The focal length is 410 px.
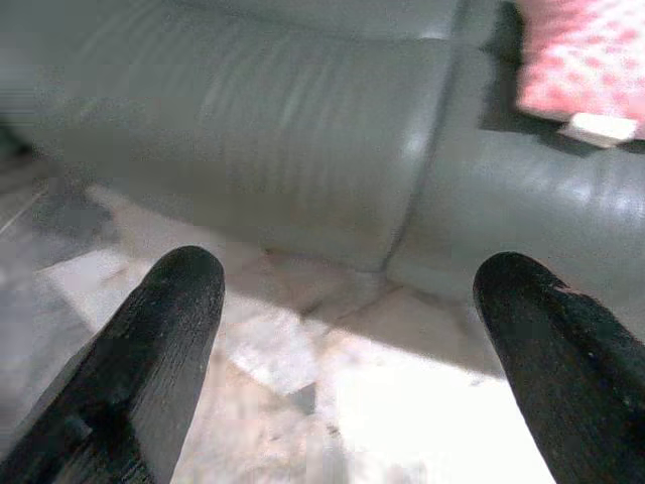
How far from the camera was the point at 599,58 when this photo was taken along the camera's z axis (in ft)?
1.219

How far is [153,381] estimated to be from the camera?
0.061 metres

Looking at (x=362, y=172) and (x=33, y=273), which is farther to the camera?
(x=33, y=273)

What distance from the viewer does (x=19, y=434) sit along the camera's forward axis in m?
0.054

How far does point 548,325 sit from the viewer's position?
0.072 m

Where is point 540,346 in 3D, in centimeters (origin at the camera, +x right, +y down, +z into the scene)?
(3.9, 1.9, 7.4)

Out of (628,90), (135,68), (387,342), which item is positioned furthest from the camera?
(387,342)

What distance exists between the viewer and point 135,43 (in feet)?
1.600

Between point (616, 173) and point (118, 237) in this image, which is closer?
point (616, 173)

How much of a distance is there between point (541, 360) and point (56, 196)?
1062mm

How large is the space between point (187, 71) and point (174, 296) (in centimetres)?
46.5

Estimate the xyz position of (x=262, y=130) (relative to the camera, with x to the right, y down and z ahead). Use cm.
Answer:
(-7.2, -12.4, 44.5)

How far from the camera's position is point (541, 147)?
404 mm

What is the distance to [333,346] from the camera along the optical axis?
2.479 ft

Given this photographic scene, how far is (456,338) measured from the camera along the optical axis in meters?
0.771

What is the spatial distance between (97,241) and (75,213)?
9.6 centimetres

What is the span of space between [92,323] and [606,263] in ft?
2.781

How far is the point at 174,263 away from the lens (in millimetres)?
89

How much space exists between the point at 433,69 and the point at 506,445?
593 millimetres

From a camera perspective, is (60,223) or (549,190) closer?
(549,190)

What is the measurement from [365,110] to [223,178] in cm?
18.3

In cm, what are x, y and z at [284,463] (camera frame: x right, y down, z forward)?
(-7.1, 36.0, 66.8)

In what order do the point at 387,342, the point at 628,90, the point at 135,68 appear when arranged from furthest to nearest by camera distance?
the point at 387,342 > the point at 135,68 > the point at 628,90
